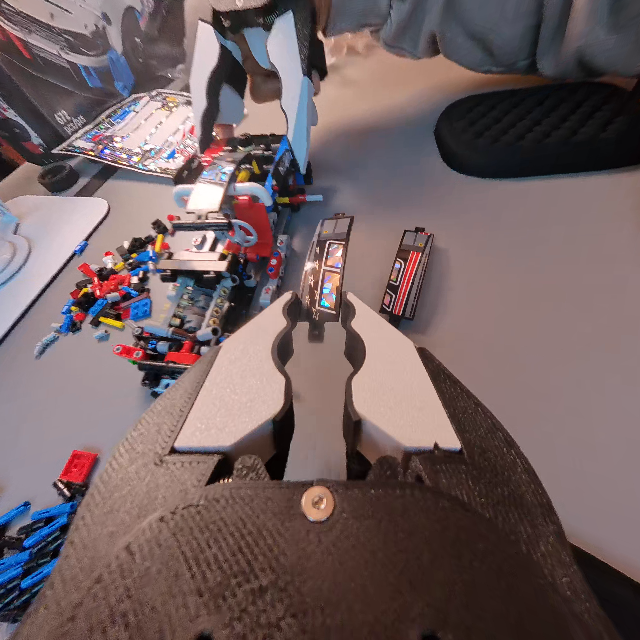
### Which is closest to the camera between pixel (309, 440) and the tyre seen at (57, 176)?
pixel (309, 440)

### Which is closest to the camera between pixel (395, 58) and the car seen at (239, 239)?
the car seen at (239, 239)

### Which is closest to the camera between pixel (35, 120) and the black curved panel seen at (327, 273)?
the black curved panel seen at (327, 273)

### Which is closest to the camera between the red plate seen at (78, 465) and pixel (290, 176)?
the red plate seen at (78, 465)

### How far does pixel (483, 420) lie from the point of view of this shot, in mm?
70 millimetres

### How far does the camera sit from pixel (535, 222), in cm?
22.3 centimetres

